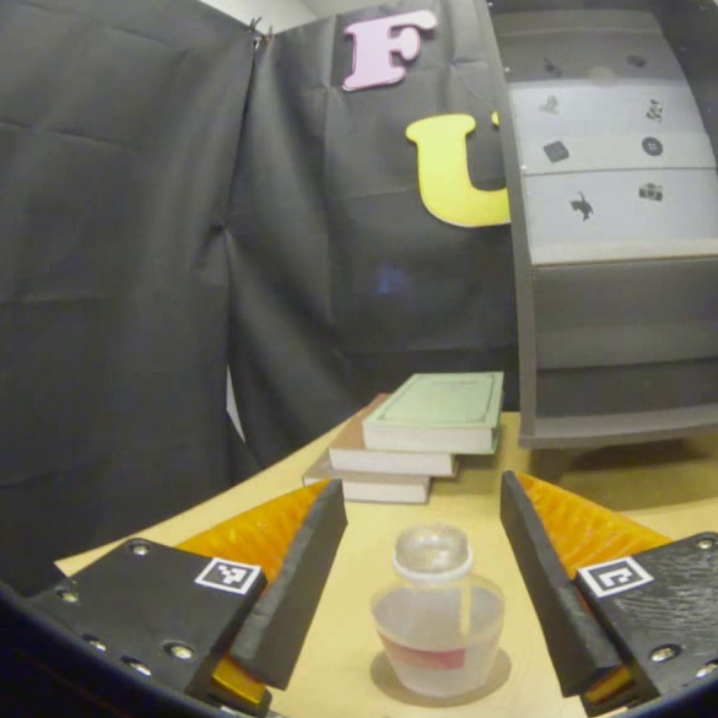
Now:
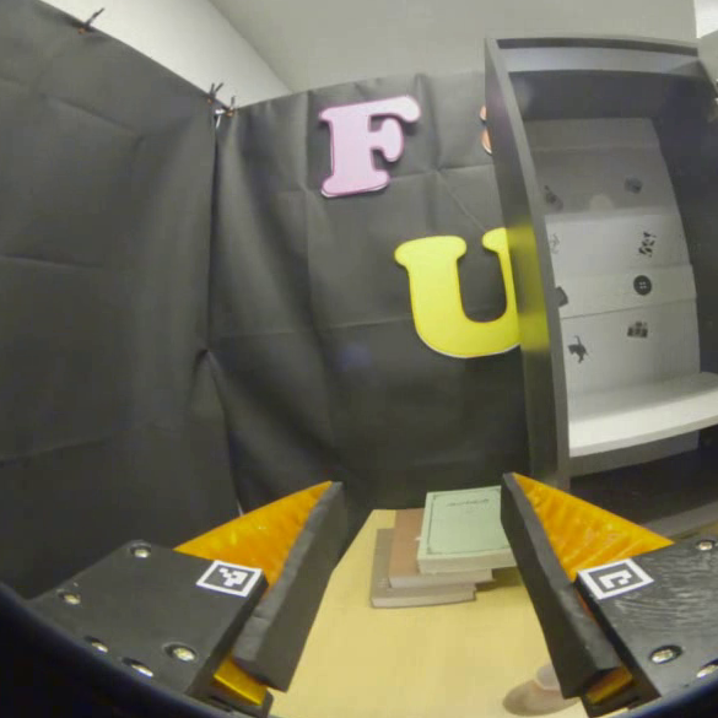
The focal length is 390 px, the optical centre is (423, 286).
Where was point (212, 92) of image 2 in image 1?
[252, 24]
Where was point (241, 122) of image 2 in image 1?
[276, 43]
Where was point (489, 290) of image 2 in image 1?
[495, 161]
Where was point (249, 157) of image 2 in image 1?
[281, 67]
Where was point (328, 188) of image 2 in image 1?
[348, 84]
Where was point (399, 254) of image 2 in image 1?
[410, 131]
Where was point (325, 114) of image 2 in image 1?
[350, 29]
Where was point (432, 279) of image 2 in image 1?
[440, 152]
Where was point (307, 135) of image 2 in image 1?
[333, 46]
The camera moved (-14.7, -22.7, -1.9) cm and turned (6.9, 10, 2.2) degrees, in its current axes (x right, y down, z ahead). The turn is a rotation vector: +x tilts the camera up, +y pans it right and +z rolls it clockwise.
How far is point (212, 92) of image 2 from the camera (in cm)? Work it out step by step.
In image 1: (252, 24)
Lens distortion: too large to triangulate
Depth: about 107.4 cm
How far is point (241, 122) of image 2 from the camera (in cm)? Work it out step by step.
In image 1: (276, 43)
Lens distortion: too large to triangulate
Depth: about 108.2 cm
